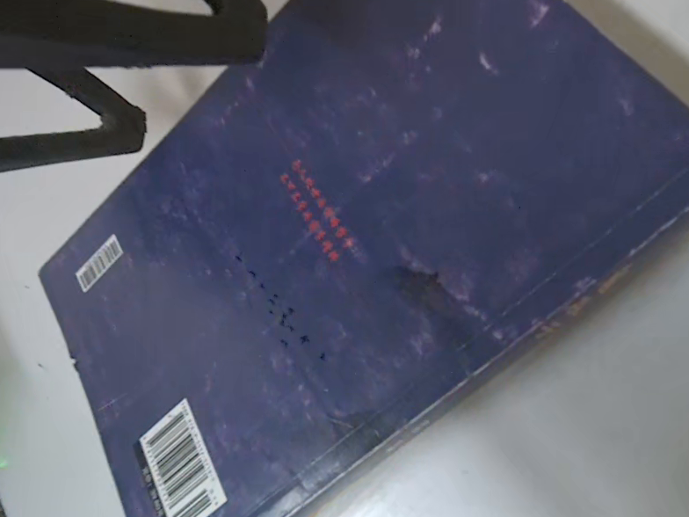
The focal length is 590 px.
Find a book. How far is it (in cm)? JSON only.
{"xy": [401, 192], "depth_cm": 18.1}
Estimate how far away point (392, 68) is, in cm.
19.0
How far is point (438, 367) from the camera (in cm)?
16.4
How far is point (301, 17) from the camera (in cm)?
21.3
